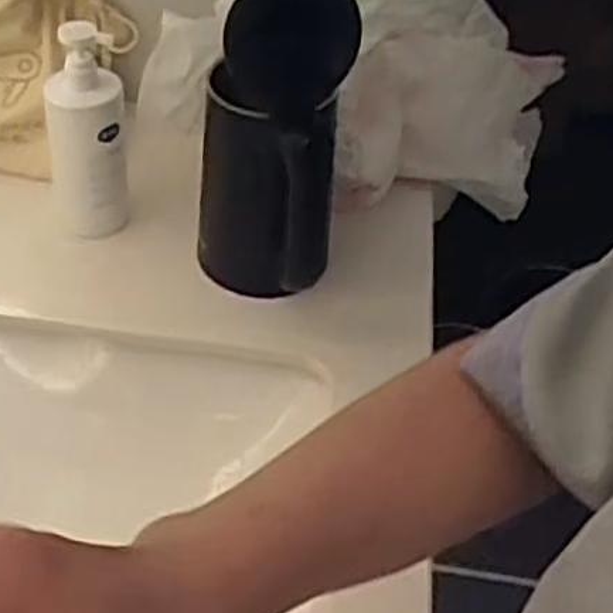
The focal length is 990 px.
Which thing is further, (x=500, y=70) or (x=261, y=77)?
(x=500, y=70)

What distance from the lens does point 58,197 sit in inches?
35.56

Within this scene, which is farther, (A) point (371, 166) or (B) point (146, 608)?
(A) point (371, 166)

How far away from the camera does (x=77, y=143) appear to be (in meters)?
0.85

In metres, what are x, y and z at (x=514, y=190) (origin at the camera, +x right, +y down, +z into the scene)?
(0.220, -0.123, 1.061)

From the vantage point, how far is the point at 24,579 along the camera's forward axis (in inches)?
9.41

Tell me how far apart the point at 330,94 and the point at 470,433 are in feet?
1.48

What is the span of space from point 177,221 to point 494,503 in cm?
63.2

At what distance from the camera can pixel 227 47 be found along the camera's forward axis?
2.419 ft

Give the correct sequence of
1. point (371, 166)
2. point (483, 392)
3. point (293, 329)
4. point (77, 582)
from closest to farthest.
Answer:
point (77, 582) → point (483, 392) → point (293, 329) → point (371, 166)

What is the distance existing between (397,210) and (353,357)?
0.544 feet

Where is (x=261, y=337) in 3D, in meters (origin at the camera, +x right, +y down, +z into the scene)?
(-0.038, 0.026, 0.826)

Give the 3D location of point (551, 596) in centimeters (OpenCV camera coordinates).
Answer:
(7.8, 9.2, 32.3)

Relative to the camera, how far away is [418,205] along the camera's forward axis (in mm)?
928

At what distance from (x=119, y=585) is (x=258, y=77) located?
55.8 centimetres

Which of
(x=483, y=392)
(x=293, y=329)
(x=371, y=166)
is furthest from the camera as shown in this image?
(x=371, y=166)

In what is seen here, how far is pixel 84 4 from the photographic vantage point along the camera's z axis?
985 millimetres

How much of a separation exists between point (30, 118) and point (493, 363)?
0.67 metres

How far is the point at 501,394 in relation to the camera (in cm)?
37.8

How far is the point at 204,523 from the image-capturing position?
0.33 meters

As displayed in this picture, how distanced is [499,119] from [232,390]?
1.430 ft

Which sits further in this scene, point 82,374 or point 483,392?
point 82,374

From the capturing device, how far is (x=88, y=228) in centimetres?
92.7
